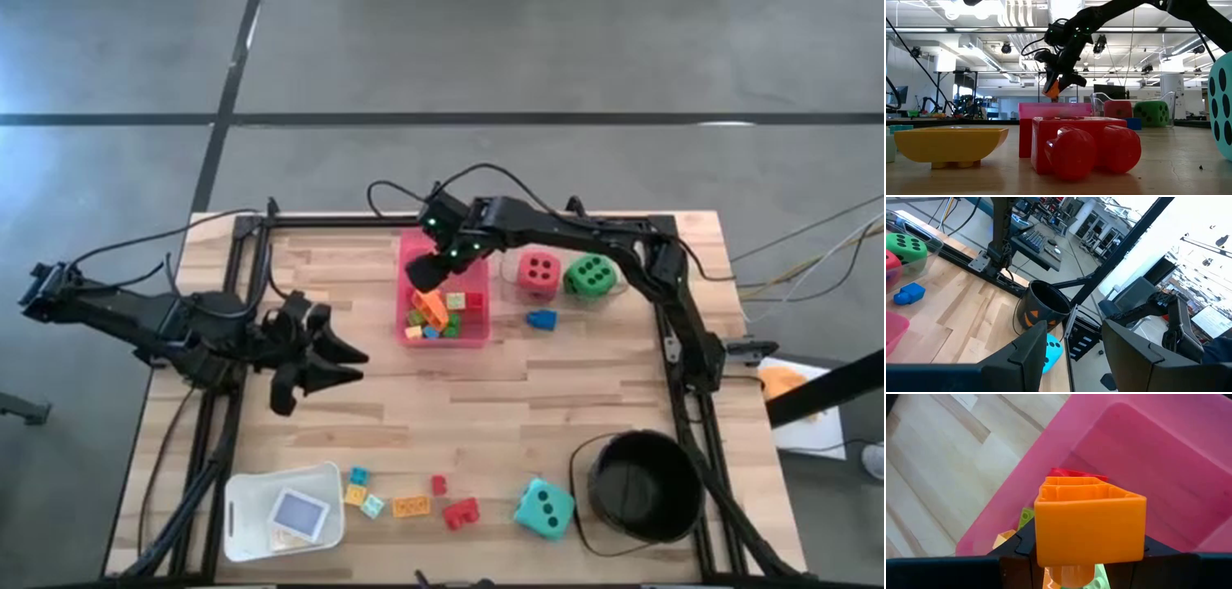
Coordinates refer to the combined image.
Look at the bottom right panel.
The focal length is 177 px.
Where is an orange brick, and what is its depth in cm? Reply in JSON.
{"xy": [1090, 523], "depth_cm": 5.6}
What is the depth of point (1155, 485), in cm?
18.8
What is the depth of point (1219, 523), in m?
0.170
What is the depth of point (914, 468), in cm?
29.6
